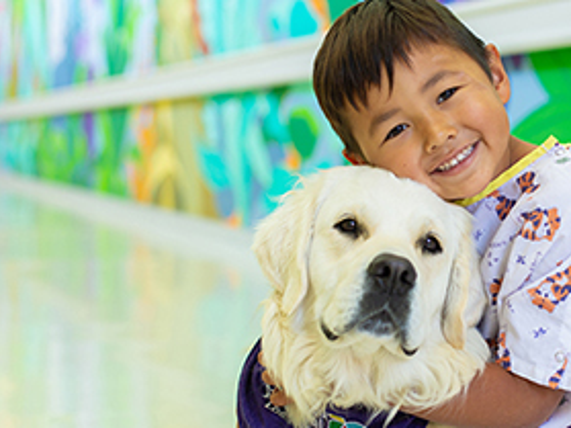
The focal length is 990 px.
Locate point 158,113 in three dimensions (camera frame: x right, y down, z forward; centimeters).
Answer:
(-84, -68, 681)

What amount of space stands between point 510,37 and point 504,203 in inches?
67.1

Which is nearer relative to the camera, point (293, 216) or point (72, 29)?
point (293, 216)

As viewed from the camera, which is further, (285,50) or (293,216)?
(285,50)

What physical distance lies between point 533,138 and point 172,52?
12.8 feet

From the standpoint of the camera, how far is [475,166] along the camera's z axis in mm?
1287

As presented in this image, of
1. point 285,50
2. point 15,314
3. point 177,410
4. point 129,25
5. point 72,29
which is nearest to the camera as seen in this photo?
point 177,410

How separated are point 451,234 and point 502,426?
24 cm

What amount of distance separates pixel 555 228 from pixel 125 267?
3392 millimetres

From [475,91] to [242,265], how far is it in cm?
308

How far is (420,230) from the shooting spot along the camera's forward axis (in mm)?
1149

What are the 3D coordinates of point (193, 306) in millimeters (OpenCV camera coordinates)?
(-304, 309, 3381)

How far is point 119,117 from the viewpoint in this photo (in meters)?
7.71

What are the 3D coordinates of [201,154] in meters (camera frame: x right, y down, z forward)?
(-0.49, -0.35, 6.01)

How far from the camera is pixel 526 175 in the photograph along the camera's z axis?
124 centimetres

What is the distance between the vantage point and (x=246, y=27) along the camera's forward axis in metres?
5.18

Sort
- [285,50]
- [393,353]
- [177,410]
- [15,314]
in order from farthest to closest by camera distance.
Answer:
[285,50]
[15,314]
[177,410]
[393,353]

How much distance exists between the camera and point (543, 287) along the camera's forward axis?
1131 millimetres

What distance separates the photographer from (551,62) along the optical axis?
2787 millimetres

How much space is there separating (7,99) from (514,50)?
10087mm

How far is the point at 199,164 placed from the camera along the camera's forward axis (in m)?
6.05

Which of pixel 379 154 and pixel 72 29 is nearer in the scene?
pixel 379 154

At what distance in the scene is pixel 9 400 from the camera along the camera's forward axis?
2292 millimetres
